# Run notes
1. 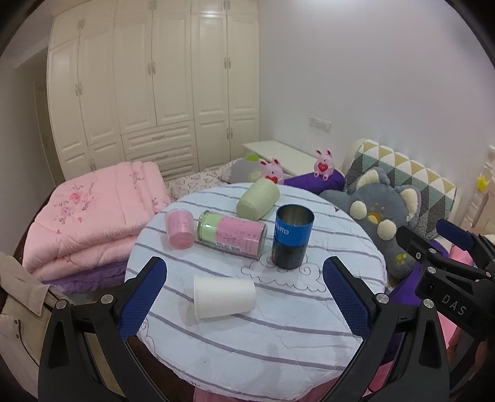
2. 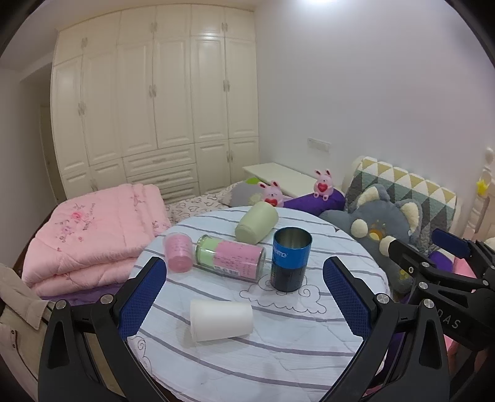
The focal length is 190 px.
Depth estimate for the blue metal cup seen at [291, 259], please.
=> about 284mm
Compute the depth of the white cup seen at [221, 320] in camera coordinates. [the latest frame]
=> about 215mm
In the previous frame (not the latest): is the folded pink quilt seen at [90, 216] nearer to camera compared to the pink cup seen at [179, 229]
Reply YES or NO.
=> NO
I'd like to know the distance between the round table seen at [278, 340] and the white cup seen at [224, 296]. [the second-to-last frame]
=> about 108mm
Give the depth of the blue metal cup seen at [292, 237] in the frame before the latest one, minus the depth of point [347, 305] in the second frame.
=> 220mm
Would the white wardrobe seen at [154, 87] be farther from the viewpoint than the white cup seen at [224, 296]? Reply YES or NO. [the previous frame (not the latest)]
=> YES
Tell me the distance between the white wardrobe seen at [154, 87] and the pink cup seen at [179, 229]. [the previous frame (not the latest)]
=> about 1774mm
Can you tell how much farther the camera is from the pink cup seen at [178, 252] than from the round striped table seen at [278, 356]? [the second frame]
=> about 153mm
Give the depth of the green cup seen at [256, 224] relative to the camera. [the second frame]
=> about 441mm
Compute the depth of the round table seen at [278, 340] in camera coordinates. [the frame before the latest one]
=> about 221mm
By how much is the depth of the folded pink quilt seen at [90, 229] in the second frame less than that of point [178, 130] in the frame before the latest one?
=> 1032mm
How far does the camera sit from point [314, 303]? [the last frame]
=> about 291mm
